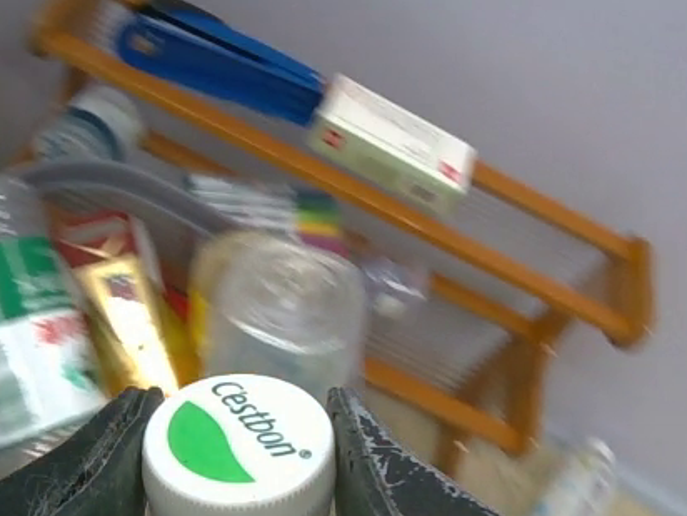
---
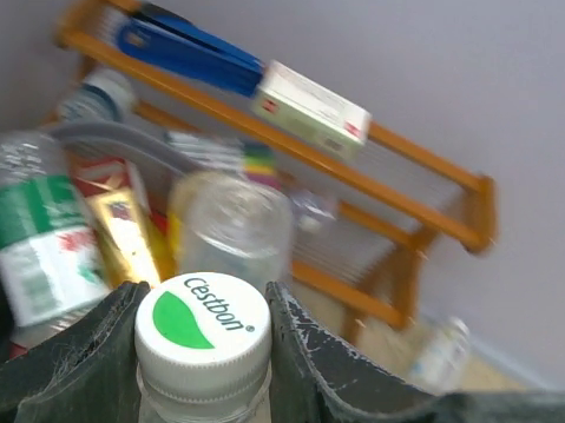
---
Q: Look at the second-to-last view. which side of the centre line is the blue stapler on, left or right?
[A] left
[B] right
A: A
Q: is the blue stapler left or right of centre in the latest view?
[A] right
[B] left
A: B
